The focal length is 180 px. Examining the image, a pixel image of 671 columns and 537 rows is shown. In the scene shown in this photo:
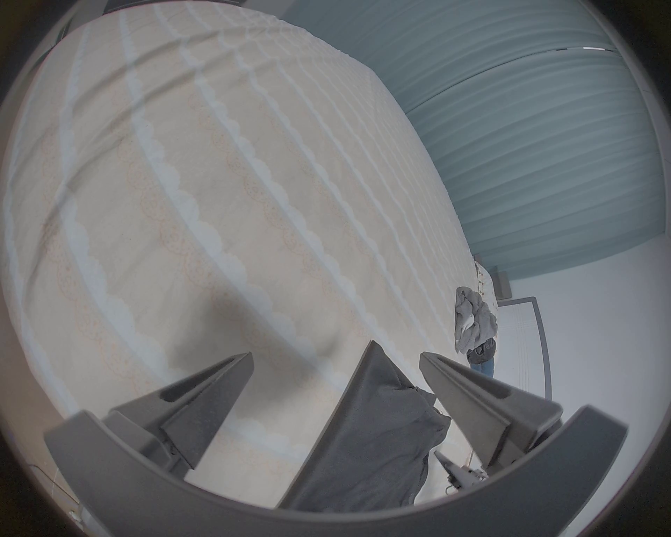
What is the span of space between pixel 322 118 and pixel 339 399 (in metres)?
0.374

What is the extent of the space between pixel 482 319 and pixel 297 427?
61.5cm

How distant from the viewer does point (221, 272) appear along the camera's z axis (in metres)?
0.115

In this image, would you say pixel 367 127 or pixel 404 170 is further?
pixel 404 170

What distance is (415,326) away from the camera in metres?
0.287

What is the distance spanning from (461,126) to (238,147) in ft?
5.050

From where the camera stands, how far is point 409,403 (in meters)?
0.211

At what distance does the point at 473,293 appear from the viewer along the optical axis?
527 millimetres

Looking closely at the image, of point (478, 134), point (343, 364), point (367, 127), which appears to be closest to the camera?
point (343, 364)

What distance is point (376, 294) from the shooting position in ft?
0.748

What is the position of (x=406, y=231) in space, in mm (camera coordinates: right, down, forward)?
(139, -71, 333)

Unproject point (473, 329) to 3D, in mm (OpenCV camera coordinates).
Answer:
(417, 185, 449)

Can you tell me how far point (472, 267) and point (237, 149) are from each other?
1.332 m

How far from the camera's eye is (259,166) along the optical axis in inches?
5.92

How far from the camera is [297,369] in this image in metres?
0.138

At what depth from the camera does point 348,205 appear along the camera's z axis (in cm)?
22.7

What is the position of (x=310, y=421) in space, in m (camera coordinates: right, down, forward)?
(-0.021, 0.136, 0.131)

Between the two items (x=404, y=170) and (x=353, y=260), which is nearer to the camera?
(x=353, y=260)

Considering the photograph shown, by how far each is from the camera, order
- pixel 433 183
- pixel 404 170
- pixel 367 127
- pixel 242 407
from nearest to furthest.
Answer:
pixel 242 407, pixel 367 127, pixel 404 170, pixel 433 183

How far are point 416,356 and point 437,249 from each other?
0.318 m

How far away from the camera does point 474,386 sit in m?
0.050

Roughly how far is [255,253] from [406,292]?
0.783 feet

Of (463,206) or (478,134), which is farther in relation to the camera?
(463,206)
